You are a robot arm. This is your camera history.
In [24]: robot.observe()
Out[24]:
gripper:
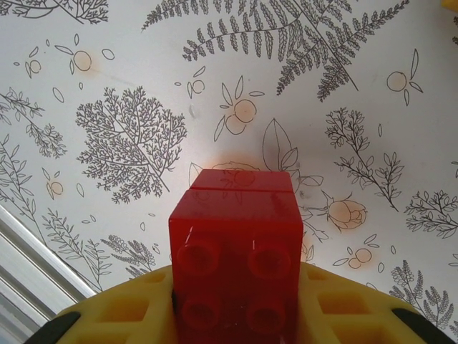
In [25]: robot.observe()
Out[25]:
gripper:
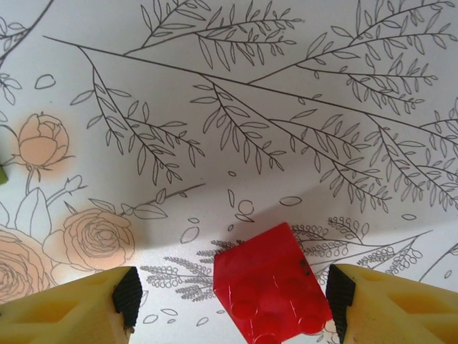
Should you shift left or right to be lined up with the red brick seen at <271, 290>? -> Right, that's it.
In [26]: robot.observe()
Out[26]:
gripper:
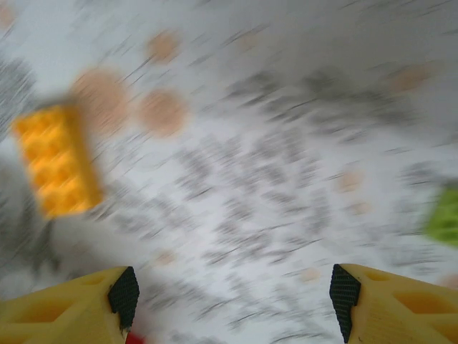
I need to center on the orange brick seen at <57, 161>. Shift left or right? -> For the orange brick seen at <57, 161>, it's left.
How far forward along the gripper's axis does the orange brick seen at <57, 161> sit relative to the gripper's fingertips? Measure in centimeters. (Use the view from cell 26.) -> About 8.3 cm along the axis.
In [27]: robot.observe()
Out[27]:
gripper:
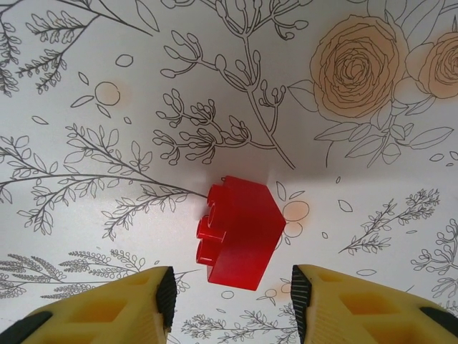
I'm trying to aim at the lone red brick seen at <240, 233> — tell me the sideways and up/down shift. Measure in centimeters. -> 0.2 cm to the right and 1.4 cm up to line up with the lone red brick seen at <240, 233>.
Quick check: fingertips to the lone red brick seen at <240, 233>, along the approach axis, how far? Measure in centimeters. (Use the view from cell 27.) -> 0.7 cm in the pointing direction.
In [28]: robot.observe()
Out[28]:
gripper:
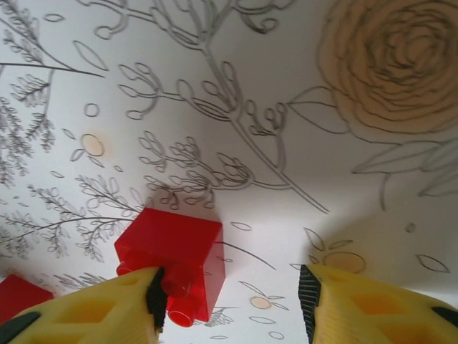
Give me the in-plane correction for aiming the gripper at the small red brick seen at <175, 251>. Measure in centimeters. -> I'd say 1.9 cm to the left and 1.2 cm up.
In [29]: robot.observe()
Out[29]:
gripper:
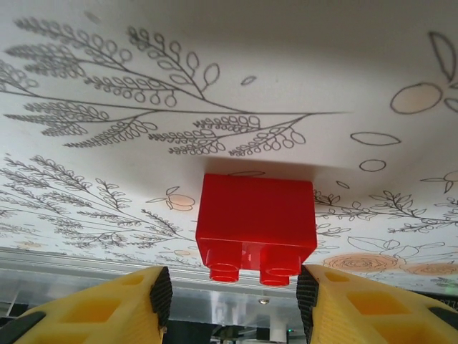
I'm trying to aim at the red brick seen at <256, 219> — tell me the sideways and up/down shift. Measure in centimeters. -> 0.6 cm to the right and 2.8 cm up in the end effector's frame.
